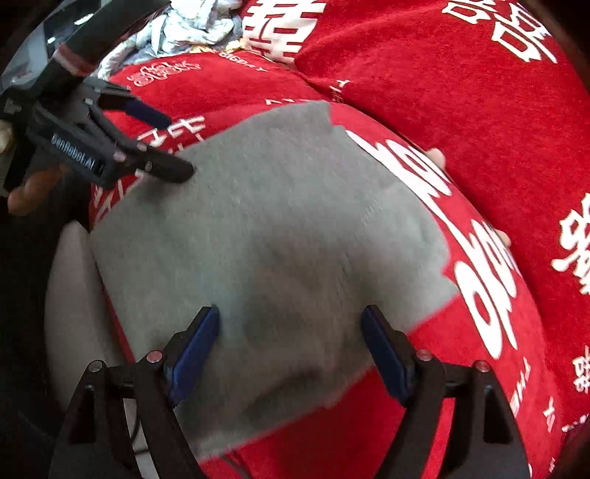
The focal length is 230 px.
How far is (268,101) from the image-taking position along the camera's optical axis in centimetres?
35.3

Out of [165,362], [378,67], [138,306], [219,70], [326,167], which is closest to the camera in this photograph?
[165,362]

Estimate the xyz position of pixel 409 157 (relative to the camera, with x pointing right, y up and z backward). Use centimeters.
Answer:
(20.0, 15.9, -32.1)

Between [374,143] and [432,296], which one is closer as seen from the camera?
[432,296]

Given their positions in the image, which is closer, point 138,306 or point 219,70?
point 138,306

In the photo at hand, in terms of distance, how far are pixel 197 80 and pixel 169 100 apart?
0.101 meters

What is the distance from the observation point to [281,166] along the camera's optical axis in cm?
16.2

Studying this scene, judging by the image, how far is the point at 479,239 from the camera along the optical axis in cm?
25.2

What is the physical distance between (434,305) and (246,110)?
35.2 centimetres

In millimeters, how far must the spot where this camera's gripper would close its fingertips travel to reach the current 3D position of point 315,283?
24

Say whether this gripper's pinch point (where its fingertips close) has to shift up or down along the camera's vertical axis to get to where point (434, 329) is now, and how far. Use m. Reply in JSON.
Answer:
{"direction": "down", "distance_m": 0.031}

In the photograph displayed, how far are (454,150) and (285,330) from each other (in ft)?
1.280

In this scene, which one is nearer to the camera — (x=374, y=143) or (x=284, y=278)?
(x=284, y=278)

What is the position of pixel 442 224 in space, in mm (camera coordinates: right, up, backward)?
(190, 34, -236)

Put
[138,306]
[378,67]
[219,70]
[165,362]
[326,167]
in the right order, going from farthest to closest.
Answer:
[219,70]
[378,67]
[326,167]
[138,306]
[165,362]

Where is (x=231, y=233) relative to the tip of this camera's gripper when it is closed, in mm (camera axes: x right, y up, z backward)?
(-36, 47, -3)

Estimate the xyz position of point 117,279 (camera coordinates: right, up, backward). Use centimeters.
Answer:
(-11.7, -1.9, -12.0)

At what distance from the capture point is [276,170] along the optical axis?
6.27 inches

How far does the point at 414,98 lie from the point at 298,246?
0.372 metres

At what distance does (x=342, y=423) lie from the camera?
0.117m

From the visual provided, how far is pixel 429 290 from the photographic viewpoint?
12.9 centimetres

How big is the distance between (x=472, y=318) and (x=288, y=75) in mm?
622

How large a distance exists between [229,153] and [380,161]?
0.212 metres

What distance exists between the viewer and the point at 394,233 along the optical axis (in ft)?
0.492

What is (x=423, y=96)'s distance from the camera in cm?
26.9

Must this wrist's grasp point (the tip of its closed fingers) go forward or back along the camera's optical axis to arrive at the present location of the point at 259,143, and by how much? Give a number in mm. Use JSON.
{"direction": "forward", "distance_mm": 43}

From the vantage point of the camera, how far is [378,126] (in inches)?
14.47
